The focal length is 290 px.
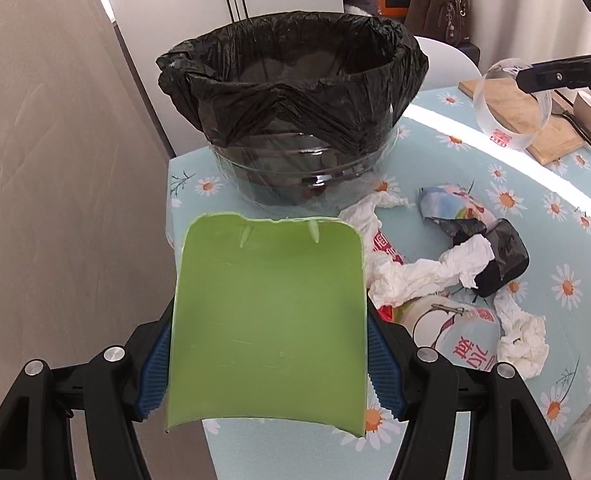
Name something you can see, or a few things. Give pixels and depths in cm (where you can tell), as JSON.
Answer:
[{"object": "red printed packet", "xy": [385, 246]}, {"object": "black crumpled wrapper", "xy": [504, 260], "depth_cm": 24.2}]

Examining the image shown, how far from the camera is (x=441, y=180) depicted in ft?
1.204

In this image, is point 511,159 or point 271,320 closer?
point 271,320

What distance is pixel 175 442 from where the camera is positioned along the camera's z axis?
482 mm

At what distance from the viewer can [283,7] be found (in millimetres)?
990

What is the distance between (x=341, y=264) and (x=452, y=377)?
0.060 metres

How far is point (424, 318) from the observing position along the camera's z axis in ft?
0.705

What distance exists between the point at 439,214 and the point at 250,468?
32.4 cm

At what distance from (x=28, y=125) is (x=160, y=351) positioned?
1.659ft

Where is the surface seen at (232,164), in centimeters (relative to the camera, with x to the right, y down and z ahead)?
(-6.4, -7.7, 29.1)

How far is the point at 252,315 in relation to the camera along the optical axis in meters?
0.104

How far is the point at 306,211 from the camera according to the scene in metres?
0.353

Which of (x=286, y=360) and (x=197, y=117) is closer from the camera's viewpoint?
(x=286, y=360)

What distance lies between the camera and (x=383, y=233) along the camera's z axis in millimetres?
332

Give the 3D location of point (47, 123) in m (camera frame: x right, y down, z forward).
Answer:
(-0.451, -0.208, 0.362)

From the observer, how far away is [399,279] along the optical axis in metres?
0.244

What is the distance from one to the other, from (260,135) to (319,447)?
0.281m

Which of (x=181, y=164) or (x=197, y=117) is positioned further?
(x=181, y=164)
